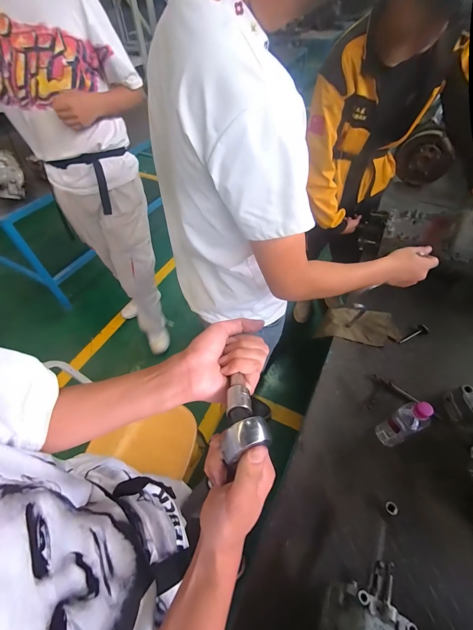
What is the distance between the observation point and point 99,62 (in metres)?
0.903

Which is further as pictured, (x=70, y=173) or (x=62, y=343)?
(x=62, y=343)

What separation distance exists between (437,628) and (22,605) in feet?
2.569

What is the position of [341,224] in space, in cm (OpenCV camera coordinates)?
(43.2, -37.4, 115.1)

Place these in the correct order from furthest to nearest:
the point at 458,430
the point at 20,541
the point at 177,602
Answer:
the point at 458,430 → the point at 177,602 → the point at 20,541

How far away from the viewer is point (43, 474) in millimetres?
291

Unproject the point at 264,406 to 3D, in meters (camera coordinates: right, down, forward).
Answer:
(0.159, 0.520, 1.596)

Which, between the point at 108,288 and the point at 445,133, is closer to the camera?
the point at 445,133

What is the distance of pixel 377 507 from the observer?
0.653 meters

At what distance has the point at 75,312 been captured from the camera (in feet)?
7.507

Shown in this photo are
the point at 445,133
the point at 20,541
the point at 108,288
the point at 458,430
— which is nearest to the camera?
the point at 20,541

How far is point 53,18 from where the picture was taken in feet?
2.628

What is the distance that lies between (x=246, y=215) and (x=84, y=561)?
460 mm

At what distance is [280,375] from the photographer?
5.421 ft

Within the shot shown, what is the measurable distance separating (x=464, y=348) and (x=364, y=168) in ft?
2.478

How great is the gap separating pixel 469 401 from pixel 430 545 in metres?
0.355

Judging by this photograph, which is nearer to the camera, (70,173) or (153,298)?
(70,173)

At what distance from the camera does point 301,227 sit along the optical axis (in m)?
0.413

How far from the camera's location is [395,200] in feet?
4.933

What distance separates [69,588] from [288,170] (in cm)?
50.2

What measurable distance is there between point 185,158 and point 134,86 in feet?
2.856

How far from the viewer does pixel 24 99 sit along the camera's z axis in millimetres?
927

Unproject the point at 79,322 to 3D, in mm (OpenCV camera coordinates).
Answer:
(-1313, 64, 2344)
